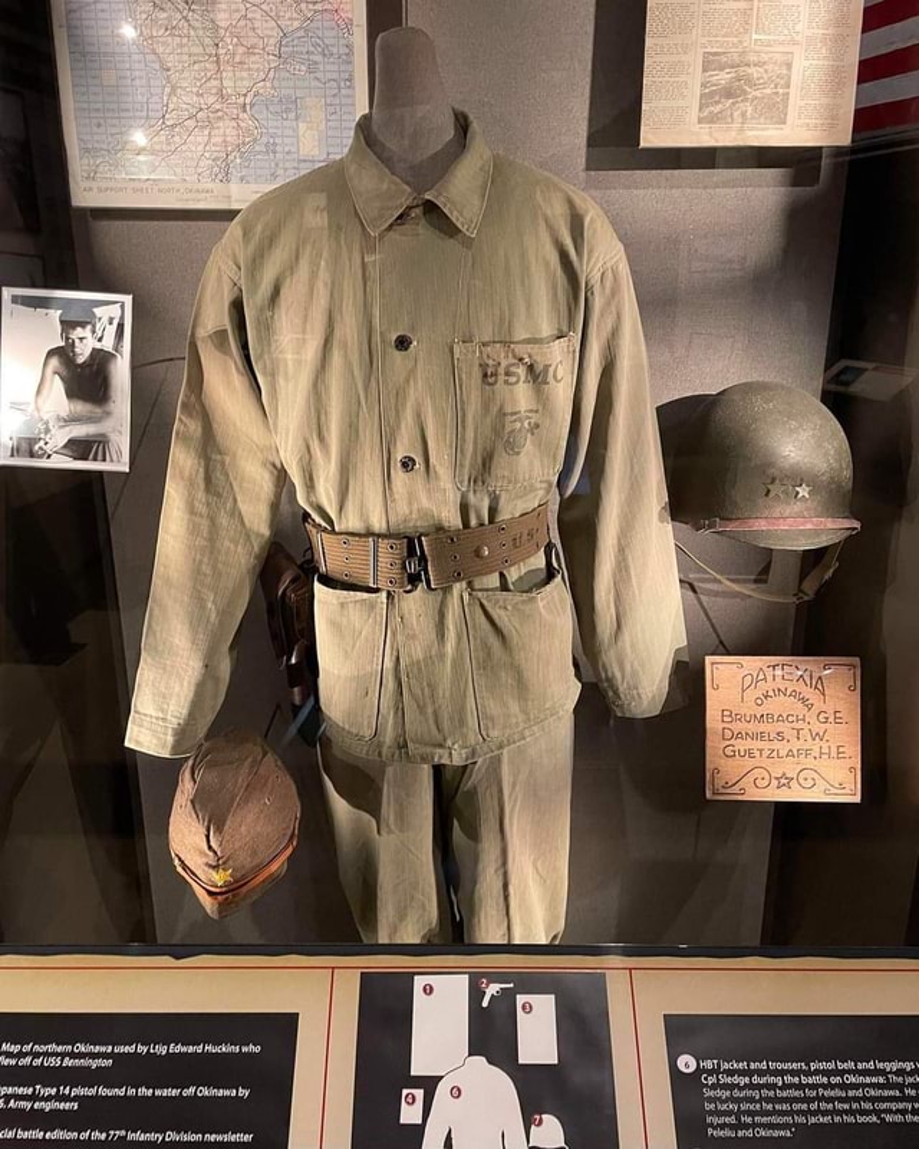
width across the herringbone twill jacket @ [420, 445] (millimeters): 552
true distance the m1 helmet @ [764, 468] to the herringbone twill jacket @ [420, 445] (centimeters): 45
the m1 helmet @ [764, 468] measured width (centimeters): 22
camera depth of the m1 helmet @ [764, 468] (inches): 68
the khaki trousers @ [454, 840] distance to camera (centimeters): 175
